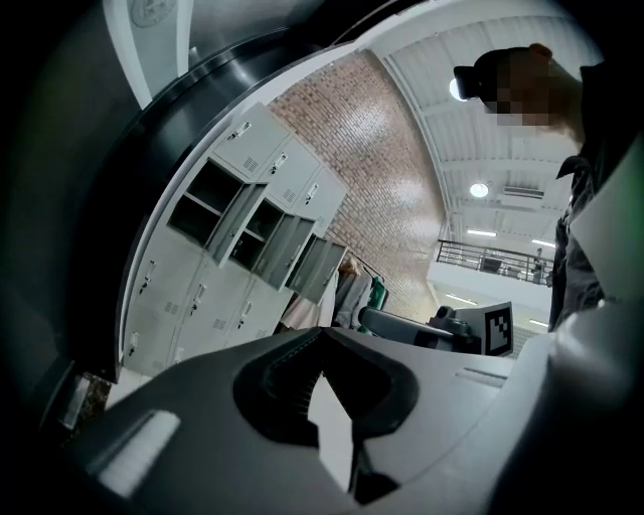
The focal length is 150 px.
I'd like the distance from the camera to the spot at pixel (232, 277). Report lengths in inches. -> roughly 31.6 inches
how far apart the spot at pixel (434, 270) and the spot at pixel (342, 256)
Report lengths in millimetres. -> roughly 5076 millimetres
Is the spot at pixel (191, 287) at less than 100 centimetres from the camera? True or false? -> true
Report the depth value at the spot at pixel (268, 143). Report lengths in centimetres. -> roughly 76.2 centimetres
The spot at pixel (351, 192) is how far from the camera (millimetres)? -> roughly 1812 millimetres
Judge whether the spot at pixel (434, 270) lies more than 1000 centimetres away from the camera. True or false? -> false
